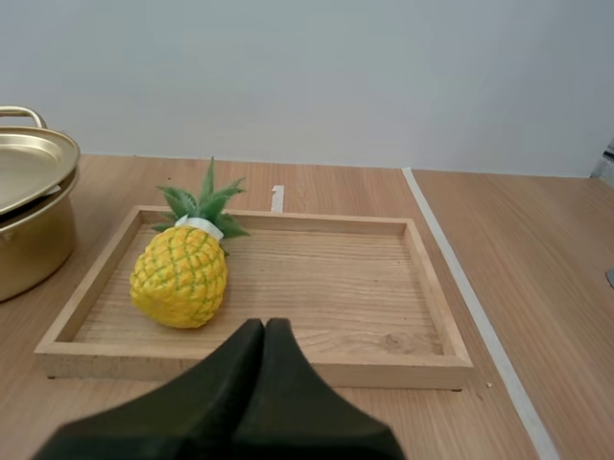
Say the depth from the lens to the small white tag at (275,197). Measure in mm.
about 412 mm
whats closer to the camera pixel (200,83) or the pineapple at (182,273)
the pineapple at (182,273)
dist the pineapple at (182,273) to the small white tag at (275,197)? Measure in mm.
about 205 mm
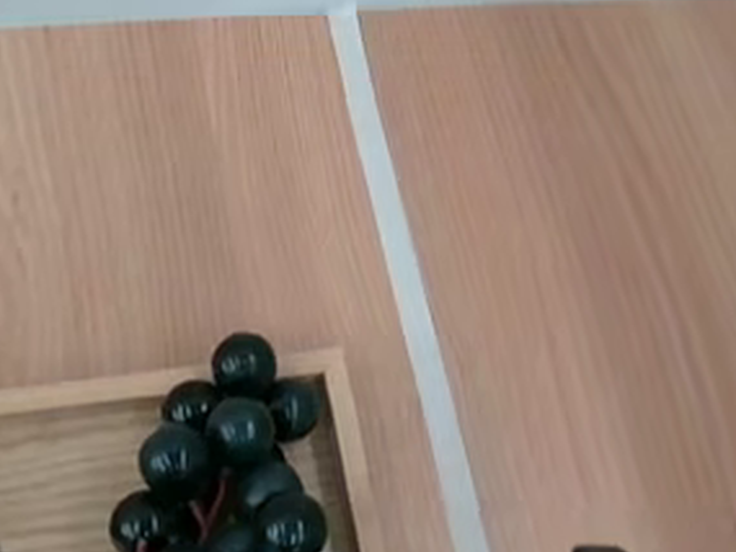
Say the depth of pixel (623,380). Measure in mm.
about 374 mm
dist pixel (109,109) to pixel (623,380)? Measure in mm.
about 218 mm
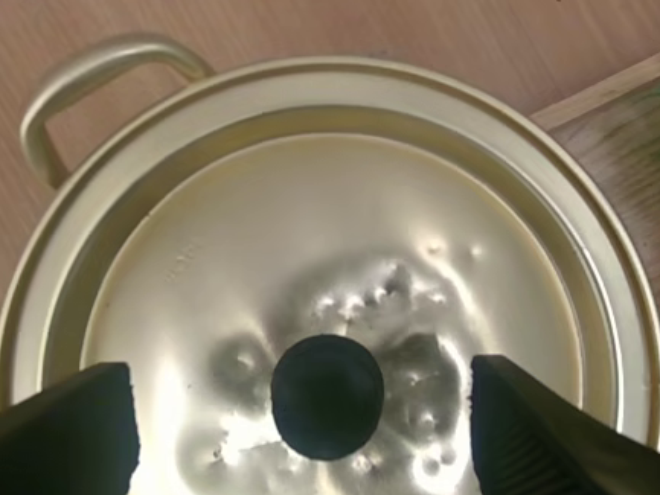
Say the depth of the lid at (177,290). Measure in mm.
about 160 mm
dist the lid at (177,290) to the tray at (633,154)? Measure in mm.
about 183 mm
